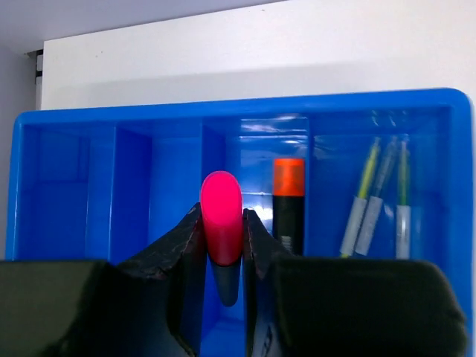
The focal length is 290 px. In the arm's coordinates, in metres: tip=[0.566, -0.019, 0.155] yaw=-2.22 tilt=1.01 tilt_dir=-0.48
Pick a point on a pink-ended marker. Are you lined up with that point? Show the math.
Pink-ended marker: at (220, 193)
Spot straight below the gripper: (267, 213)
Offset right in the image ≈ 0.008 m (measured parallel to the ground, though from here the point appears left of the landing spot)
Offset up in the image ≈ 0.007 m
Image right, in the arm's axes = (cos(yaw), sin(yaw)) = (cos(-2.22), sin(-2.22)) = (-0.605, -0.797)
Image up, in the arm's axes = (-sin(yaw), cos(yaw)) = (0.797, -0.605)
Move = offset right × image right + offset up × image up = 0.008 × (-0.605, -0.797) + 0.007 × (0.797, -0.605) = (0.001, -0.011) m
Target = tip + move = (0.566, -0.019) + (0.001, -0.011) = (0.567, -0.030) m
Length of the move = √(0.001² + (-0.011)²) = 0.011 m
Lined up (within 0.02 m)? 0.011 < 0.02, so yes
